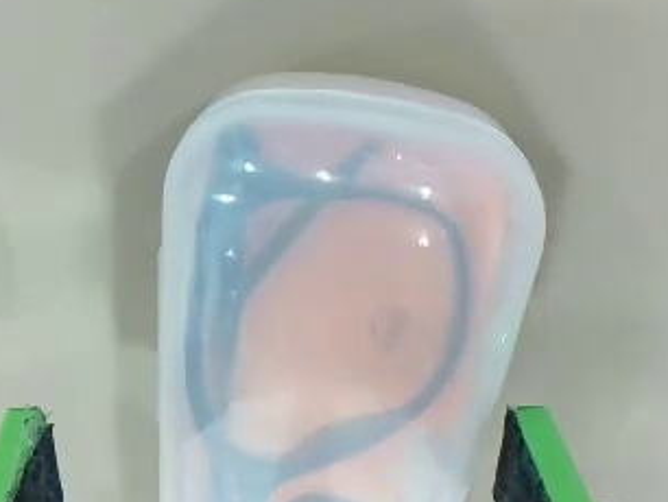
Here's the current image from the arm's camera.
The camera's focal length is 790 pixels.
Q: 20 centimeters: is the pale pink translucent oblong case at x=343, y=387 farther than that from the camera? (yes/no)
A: No
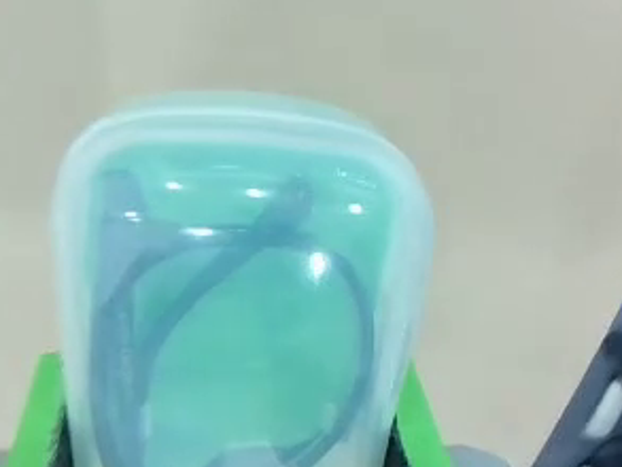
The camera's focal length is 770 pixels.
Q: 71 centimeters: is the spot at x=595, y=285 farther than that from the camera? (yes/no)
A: No
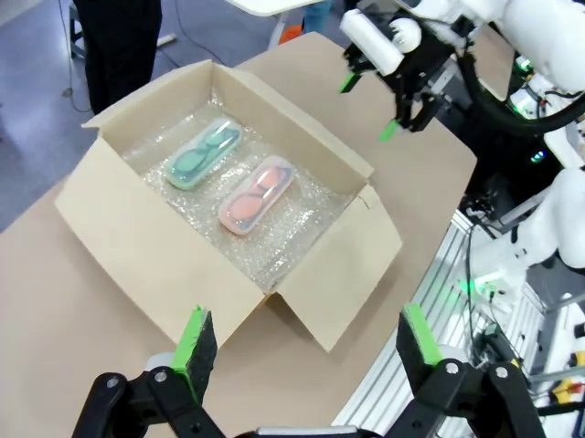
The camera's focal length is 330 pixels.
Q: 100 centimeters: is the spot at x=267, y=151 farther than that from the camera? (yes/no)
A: No
